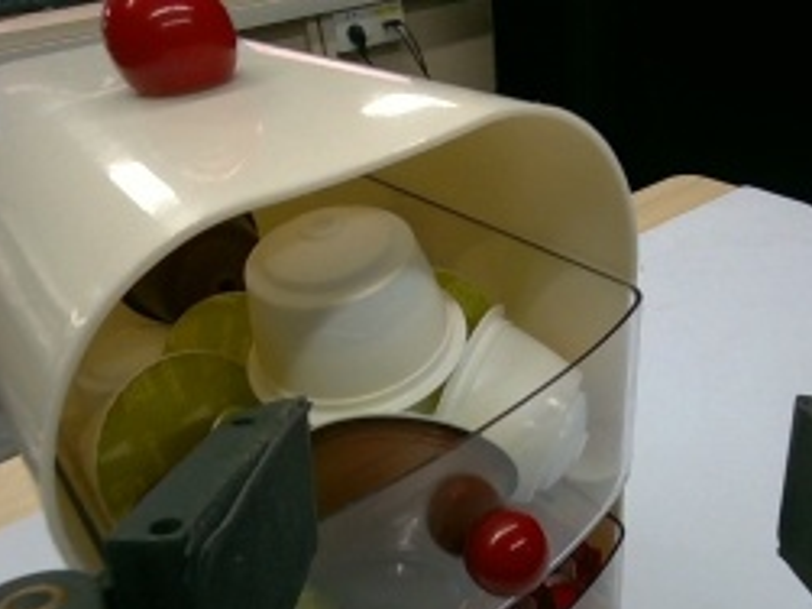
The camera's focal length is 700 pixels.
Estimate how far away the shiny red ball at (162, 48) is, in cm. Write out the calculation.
True span ≈ 2.4 cm
Edges: (108, 48), (234, 48)
Span in pixels = 234 - 108 = 126 px
Depth = focal length * true span / span in pixels = 700 * 2.4 / 126 = 13.3 cm
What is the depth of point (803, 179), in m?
1.025
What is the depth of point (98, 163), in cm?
12.4
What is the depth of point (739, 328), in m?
0.433
